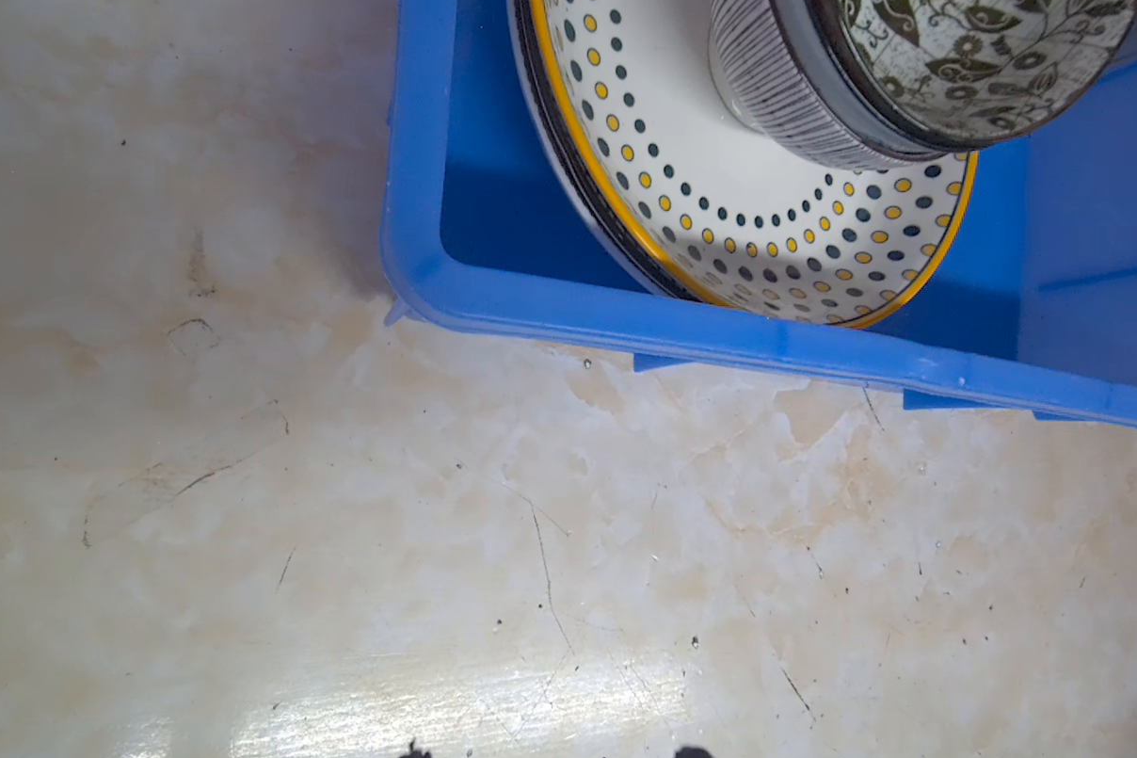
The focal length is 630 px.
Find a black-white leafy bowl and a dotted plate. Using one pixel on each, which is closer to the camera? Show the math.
Black-white leafy bowl: at (916, 22), depth ≈ 21.5 cm
Dotted plate: at (753, 230), depth ≈ 24.5 cm
Depths: 21.5 < 24.5
Answer: black-white leafy bowl
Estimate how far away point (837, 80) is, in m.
0.172
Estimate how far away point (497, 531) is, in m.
0.248
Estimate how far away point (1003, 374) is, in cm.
20.7
